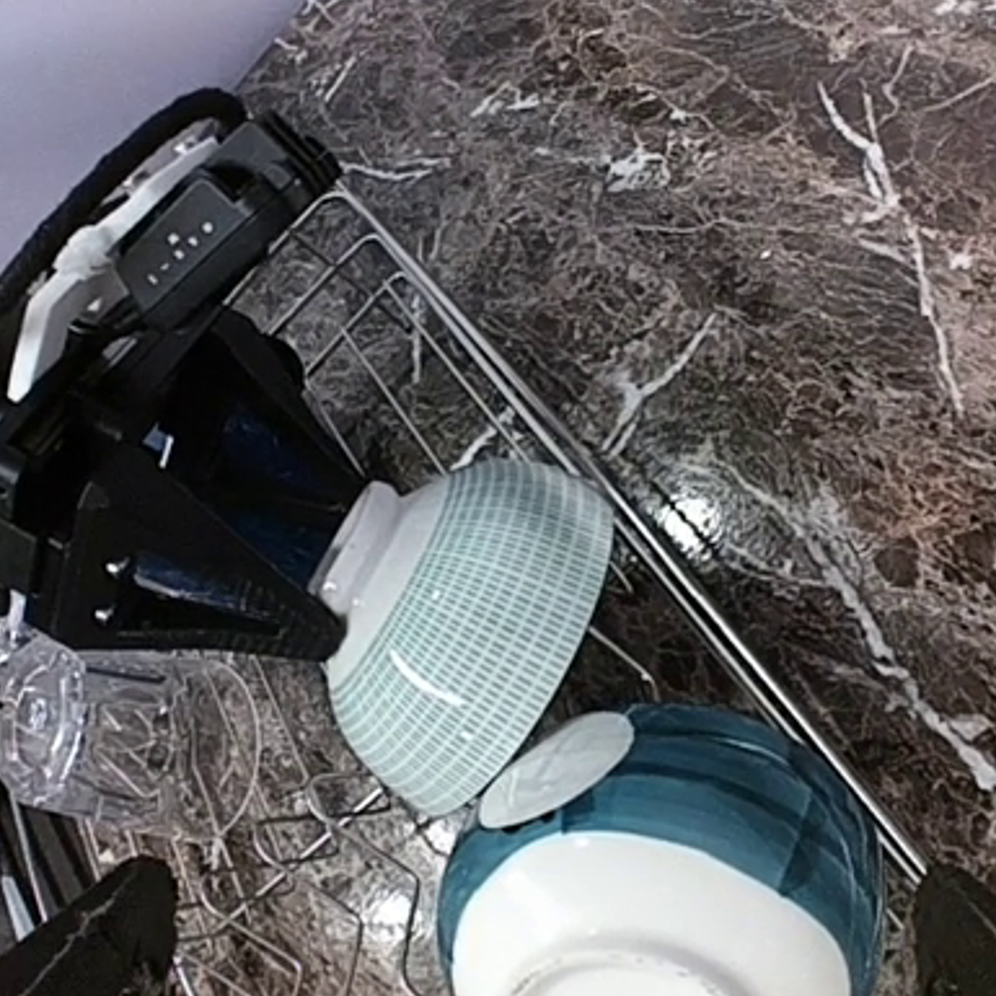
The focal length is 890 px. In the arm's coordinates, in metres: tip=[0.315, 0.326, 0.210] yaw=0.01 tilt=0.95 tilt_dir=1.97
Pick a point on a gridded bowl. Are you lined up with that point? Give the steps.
Gridded bowl: at (464, 583)
Going straight down, the gripper lands at: (742, 880)
Offset right in the image: about -0.068 m
Offset up in the image: about 0.074 m
Image right, in the arm's axes = (cos(yaw), sin(yaw)) = (cos(0.01), sin(0.01)) = (1.000, 0.010)
Image up, in the arm's axes = (-sin(yaw), cos(yaw)) = (-0.010, 1.000)
Move = offset right * image right + offset up * image up = -0.068 * (1.000, 0.010) + 0.074 * (-0.010, 1.000) = (-0.069, 0.073) m
New position = tip + move = (0.315, 0.326) + (-0.069, 0.073) = (0.246, 0.399) m
Distance to move = sqrt((-0.069)^2 + 0.073^2) = 0.100 m
Lined up (within 0.02 m)? 0.100 >= 0.02, so no
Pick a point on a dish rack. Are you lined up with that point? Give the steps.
Dish rack: at (314, 989)
Going straight down, the gripper lands at: (742, 880)
Offset right in the image: about -0.218 m
Offset up in the image: about -0.061 m
Image right, in the arm's axes = (cos(yaw), sin(yaw)) = (cos(0.01), sin(0.01)) = (1.000, 0.010)
Image up, in the arm's axes = (-sin(yaw), cos(yaw)) = (-0.010, 1.000)
Move = offset right * image right + offset up * image up = -0.218 * (1.000, 0.010) + (-0.061) * (-0.010, 1.000) = (-0.217, -0.063) m
New position = tip + move = (0.315, 0.326) + (-0.217, -0.063) = (0.098, 0.263) m
Distance to move = sqrt((-0.217)^2 + (-0.063)^2) = 0.226 m
Lined up (within 0.02 m)? 0.226 >= 0.02, so no
